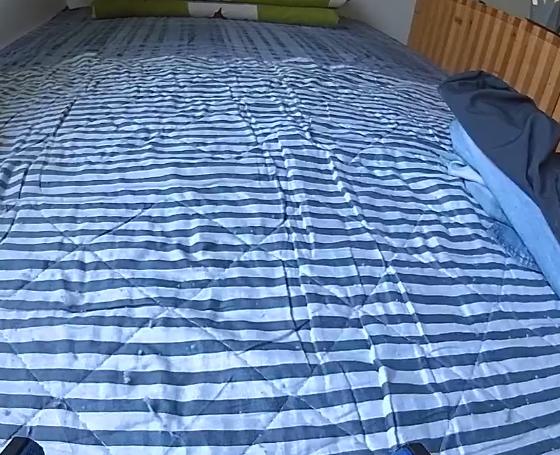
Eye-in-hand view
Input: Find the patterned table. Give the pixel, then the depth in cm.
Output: I can't see the patterned table here.
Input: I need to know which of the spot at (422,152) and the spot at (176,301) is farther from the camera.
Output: the spot at (422,152)
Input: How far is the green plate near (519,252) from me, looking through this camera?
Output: I can't tell, because I don't see any green plate.
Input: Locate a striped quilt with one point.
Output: (189,277)
